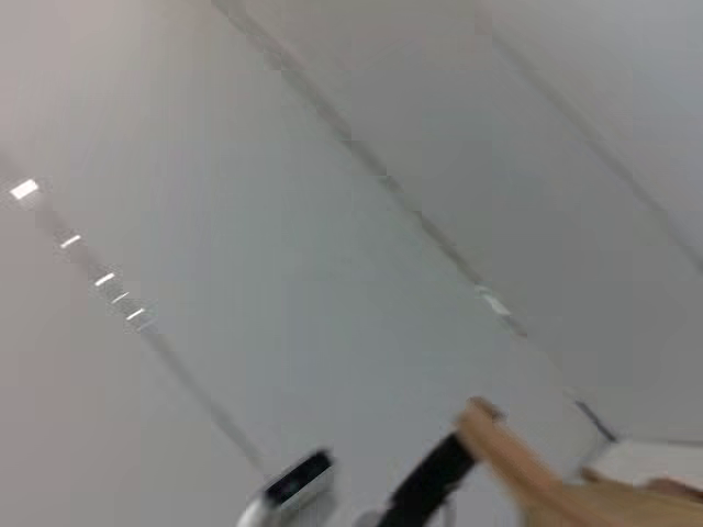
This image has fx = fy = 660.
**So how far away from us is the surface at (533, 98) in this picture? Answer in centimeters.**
About 74.6 centimeters

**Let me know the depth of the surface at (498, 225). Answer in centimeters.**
About 89.2 centimeters

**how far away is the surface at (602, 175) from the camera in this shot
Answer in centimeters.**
About 73.1 centimeters

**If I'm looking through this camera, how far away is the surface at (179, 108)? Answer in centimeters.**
About 93.9 centimeters

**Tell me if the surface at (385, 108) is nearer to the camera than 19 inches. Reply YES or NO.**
NO

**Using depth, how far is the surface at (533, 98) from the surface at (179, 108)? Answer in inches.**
About 19.2 inches

